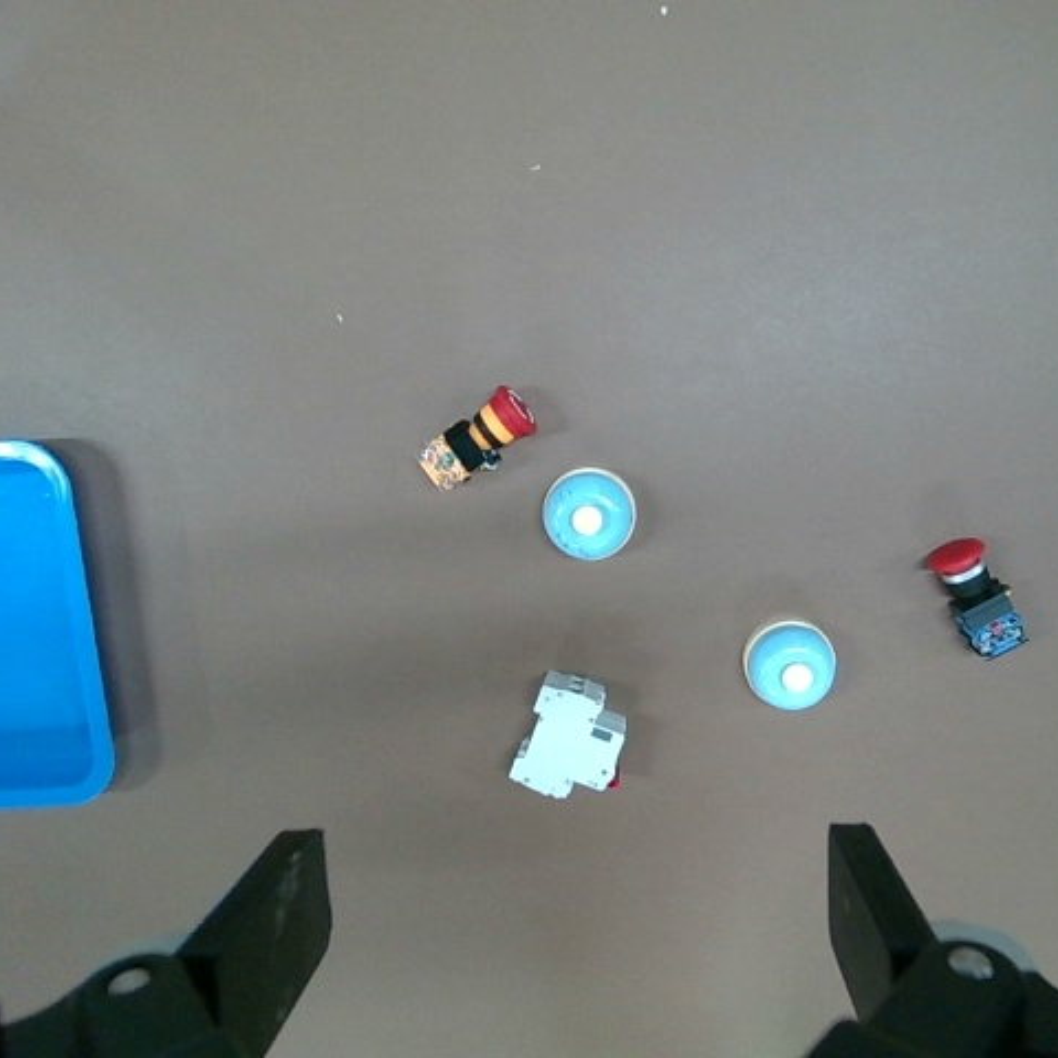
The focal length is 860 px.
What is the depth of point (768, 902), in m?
0.639
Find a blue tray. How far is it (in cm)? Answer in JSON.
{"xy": [18, 737], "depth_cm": 63.5}
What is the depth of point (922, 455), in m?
0.584
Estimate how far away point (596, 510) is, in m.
0.558
